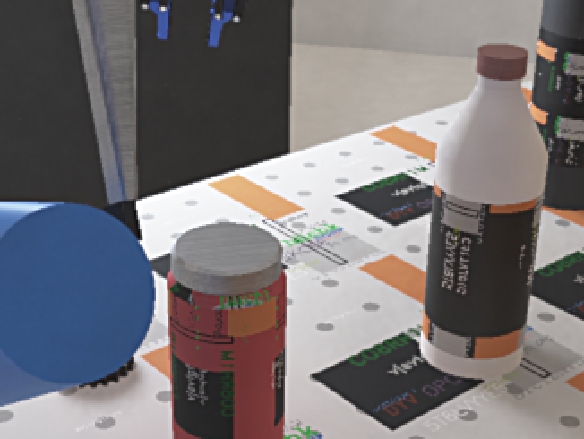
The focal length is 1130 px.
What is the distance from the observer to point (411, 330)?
0.78 metres

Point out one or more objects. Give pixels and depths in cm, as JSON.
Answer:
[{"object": "cup", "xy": [11, 301], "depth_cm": 37.5}, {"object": "bottle", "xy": [484, 224], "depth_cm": 67.8}]

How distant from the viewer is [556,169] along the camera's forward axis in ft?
3.10

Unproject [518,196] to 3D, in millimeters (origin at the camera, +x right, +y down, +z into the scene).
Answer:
(136, -14, 672)

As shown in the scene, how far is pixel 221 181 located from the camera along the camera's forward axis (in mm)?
999

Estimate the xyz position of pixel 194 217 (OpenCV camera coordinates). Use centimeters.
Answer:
(-8.1, -0.1, 93.3)

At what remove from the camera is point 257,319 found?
573mm

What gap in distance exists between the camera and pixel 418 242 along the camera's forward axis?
89.9 centimetres

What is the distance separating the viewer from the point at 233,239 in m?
0.59

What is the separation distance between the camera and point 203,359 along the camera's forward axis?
581mm

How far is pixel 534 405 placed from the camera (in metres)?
0.70
